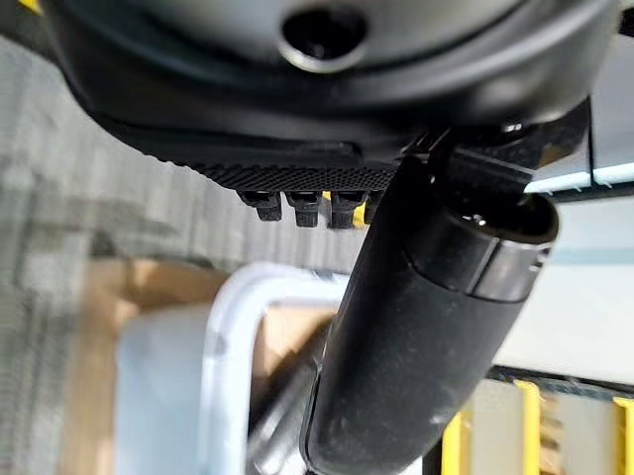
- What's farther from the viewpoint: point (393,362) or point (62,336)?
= point (62,336)
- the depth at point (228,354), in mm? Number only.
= 232
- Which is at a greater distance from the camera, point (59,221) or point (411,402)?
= point (59,221)
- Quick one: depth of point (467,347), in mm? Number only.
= 65
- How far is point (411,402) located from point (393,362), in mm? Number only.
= 14
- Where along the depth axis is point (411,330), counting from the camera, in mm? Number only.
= 66
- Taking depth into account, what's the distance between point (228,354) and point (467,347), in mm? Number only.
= 208
